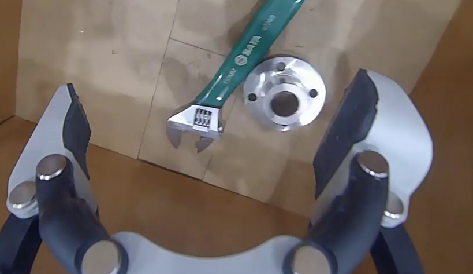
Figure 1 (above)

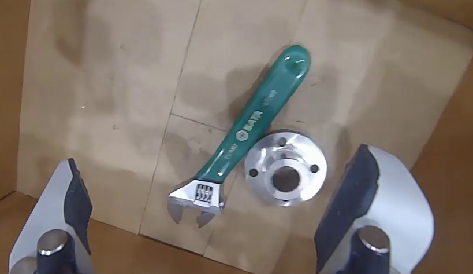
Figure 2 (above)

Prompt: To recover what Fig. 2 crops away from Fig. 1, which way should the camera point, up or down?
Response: Down

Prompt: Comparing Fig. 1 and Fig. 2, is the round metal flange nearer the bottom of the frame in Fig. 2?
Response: Yes

